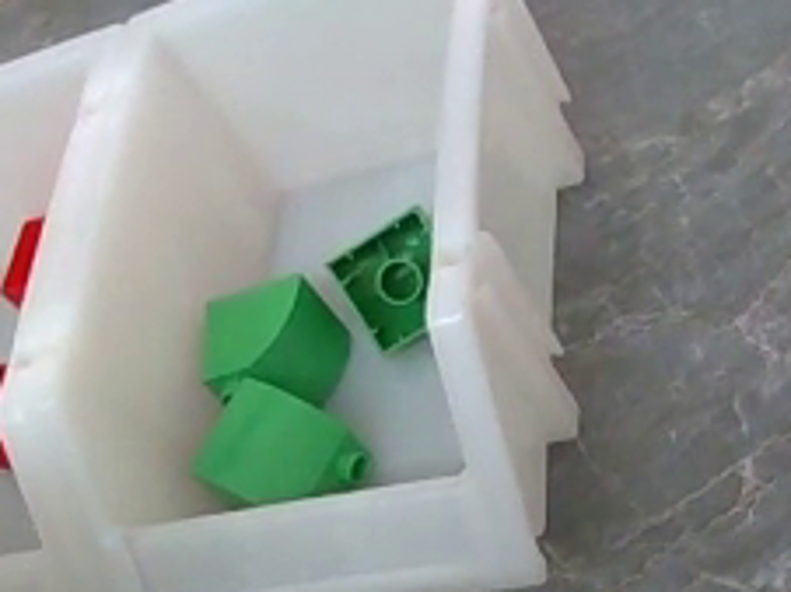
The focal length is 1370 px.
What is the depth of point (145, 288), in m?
0.379
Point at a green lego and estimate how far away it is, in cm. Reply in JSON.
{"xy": [274, 338], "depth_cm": 38.1}
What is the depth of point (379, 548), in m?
0.327
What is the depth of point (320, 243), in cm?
43.9
